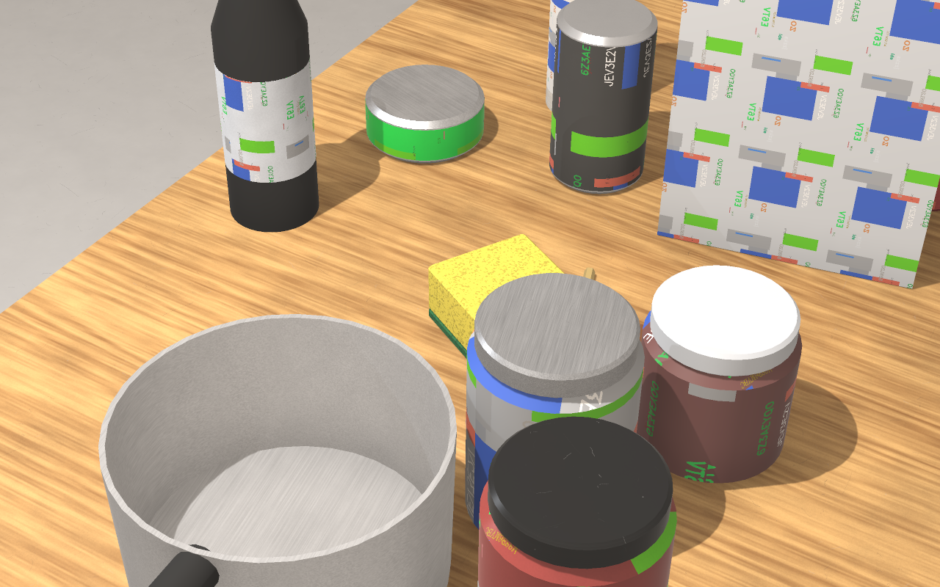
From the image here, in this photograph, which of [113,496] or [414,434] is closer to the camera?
[113,496]

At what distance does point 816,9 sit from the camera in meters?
0.875

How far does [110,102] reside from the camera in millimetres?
2463

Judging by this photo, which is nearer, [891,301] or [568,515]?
[568,515]

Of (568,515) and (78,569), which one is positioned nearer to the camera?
(568,515)

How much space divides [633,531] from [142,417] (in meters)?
0.284

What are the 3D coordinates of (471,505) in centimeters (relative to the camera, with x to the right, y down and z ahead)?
(0.1, 11.1, 79.6)

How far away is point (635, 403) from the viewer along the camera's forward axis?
74.5cm

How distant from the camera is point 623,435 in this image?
25.52 inches

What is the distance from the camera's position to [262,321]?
0.790 m

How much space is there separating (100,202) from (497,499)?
173.3 cm

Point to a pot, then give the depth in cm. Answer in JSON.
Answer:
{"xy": [283, 460], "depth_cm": 83.7}

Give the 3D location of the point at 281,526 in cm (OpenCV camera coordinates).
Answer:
(-9.9, 12.3, 79.9)

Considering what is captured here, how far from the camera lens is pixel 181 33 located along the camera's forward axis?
2.641m

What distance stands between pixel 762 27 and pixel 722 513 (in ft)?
0.945

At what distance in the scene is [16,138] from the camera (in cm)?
237.8

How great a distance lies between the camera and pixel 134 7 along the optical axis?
106.75 inches

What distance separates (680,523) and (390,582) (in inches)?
7.25
